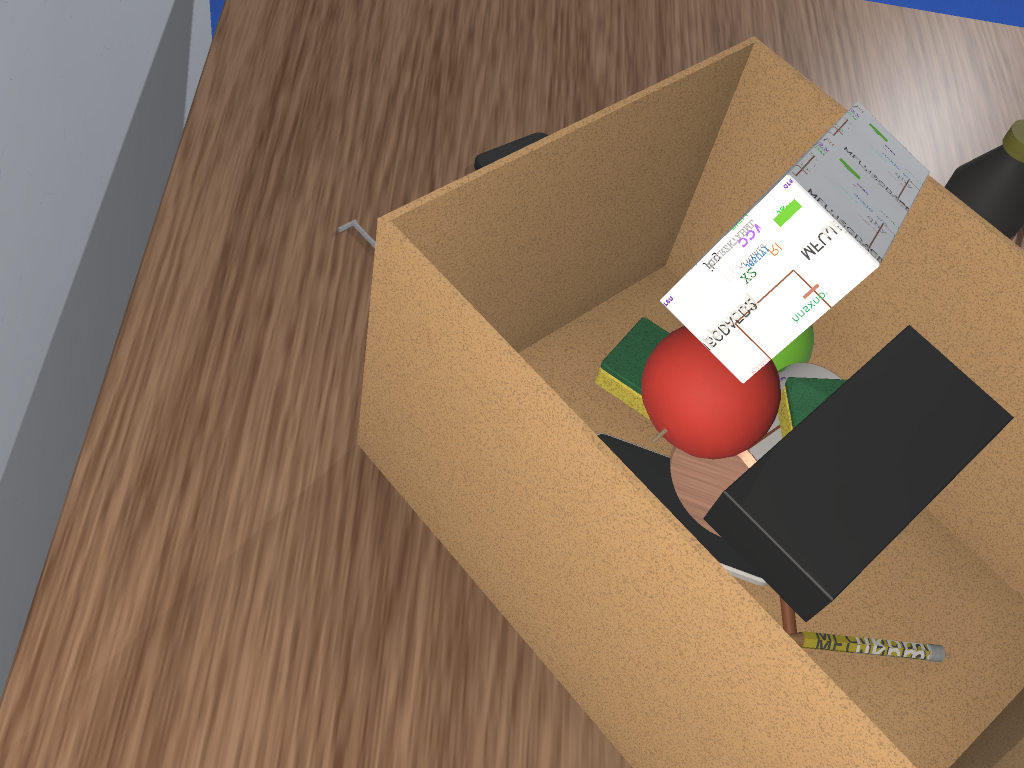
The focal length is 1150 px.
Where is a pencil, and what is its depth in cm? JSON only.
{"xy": [869, 646], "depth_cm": 72.7}
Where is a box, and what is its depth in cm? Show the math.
Location: (800, 245)
Endpoints: (758, 199), (849, 290)
Apparent size = √((849 - 758)² + (290 - 199)²) = 129 px
Actual size ≈ 6.0 cm
Depth = focal length · actual size / apparent size = 1150 · 6.0 / 129 = 53.5 cm
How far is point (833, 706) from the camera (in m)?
0.488
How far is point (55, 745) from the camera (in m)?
0.634
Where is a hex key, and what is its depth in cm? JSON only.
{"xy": [359, 229], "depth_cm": 88.3}
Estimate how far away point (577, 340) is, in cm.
85.4
